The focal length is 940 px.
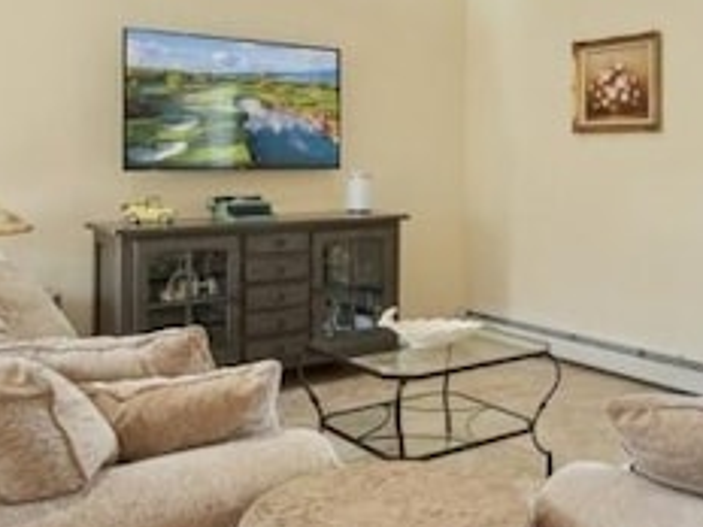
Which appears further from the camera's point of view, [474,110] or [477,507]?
[474,110]

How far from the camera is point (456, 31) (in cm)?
639

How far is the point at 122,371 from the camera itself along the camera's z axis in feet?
8.35

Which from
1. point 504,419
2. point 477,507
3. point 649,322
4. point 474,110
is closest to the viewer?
point 477,507

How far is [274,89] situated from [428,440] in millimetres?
2643

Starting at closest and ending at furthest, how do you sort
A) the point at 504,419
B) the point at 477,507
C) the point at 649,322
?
the point at 477,507, the point at 504,419, the point at 649,322

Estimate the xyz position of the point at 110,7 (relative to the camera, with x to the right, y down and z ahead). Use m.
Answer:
(-1.24, -1.38, 5.26)

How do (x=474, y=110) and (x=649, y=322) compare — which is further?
(x=474, y=110)

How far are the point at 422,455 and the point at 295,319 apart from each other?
6.42ft

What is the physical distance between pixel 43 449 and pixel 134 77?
359cm

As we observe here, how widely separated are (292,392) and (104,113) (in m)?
1.81

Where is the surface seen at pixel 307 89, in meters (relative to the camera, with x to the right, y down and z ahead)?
(-0.25, -1.06, 5.79)

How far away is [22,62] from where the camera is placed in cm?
508

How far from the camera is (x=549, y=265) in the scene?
5.90 meters

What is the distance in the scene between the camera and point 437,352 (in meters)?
3.75

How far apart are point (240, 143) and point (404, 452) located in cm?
260

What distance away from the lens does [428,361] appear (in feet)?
11.9

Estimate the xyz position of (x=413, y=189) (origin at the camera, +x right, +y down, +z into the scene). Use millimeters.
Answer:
(429, -500, 6331)

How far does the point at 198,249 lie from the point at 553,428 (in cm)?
205

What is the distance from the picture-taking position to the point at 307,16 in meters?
5.82

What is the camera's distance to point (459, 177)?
6.52 metres

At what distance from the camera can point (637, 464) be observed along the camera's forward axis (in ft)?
6.38

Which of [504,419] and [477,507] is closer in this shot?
[477,507]
